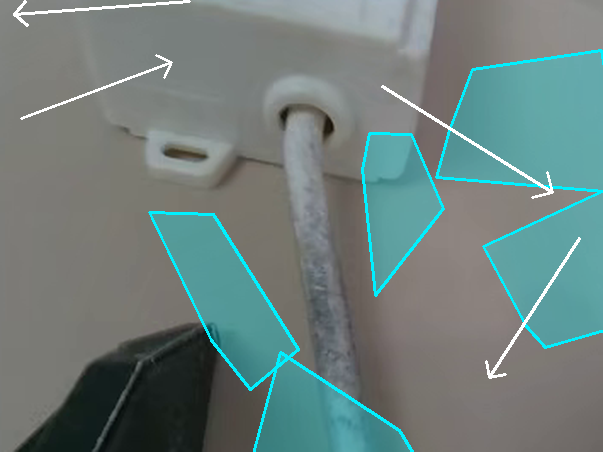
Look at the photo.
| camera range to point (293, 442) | 4 inches |
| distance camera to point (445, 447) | 4 inches |
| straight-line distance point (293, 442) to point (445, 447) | 1 inch |
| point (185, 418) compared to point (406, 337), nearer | point (185, 418) |
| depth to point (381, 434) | 4 inches |
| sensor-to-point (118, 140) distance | 5 inches |
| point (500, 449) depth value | 4 inches |
